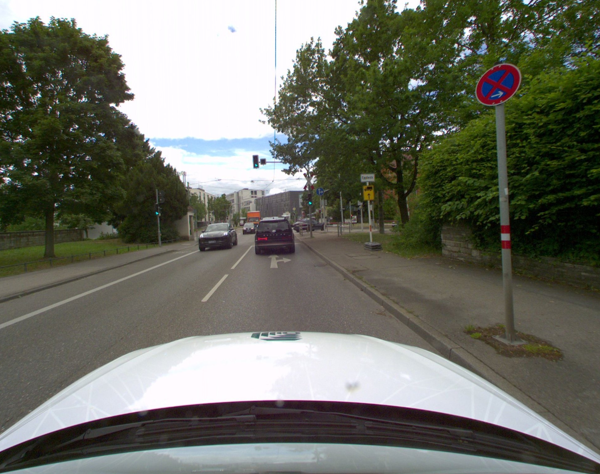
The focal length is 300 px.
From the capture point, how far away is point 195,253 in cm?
1586

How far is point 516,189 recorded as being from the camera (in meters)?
5.74

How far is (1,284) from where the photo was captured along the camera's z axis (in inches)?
338

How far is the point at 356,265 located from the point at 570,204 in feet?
16.8

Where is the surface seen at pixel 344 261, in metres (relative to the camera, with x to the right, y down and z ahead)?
(1.35, 0.76, 9.78)

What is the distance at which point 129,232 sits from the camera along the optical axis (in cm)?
2545

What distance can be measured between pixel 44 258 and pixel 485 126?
18674 millimetres

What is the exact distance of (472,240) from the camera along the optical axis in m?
8.19

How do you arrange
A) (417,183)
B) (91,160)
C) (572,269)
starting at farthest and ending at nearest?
(91,160) > (417,183) > (572,269)

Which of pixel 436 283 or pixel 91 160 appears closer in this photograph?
pixel 436 283

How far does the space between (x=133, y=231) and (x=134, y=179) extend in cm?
488

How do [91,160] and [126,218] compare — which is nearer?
[91,160]

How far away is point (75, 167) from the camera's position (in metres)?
14.4

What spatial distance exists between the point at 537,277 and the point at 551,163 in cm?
266

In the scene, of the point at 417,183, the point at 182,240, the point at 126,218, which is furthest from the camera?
the point at 182,240

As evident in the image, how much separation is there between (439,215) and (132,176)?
2342 centimetres

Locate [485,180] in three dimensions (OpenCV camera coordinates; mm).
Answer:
(3655, -1132, 6340)

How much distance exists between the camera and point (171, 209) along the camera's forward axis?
2574 centimetres

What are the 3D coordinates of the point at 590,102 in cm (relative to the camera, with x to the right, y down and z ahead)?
(388, -180, 435)

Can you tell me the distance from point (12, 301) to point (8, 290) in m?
1.31

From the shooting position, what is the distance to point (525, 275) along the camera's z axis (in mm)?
6702

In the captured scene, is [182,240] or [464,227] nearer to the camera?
[464,227]

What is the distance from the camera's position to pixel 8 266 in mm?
12187
